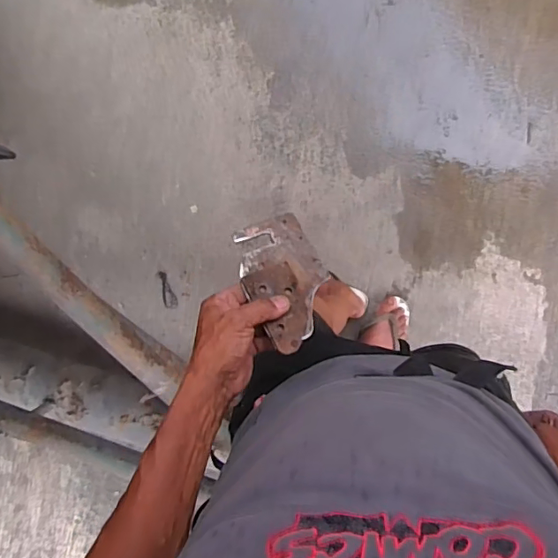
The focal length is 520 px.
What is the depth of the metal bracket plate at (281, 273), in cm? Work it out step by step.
Endpoints: (235, 232), (298, 349)
Actual size ≈ 14.5 cm
Size in the image = √((298 − 235)² + (349 − 232)²) = 133 px
Depth = focal length × actual size ÷ size in the image = 520 × 14.5 ÷ 133 = 56.7 cm
